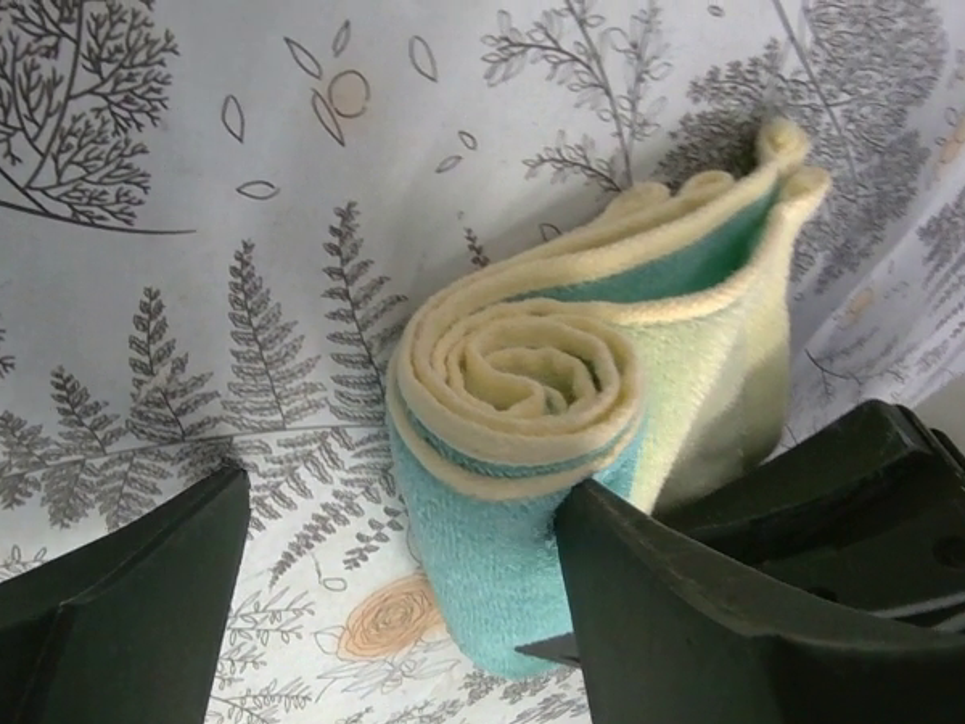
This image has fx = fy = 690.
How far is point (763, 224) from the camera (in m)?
0.163
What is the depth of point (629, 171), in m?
0.152
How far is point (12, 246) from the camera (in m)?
0.102
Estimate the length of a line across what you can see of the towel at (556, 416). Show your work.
Actual span: about 13.5 cm
Opposite edges: (418, 553), (810, 167)
Apparent span = sqrt((810 - 418)^2 + (553 - 167)^2) = 550 px
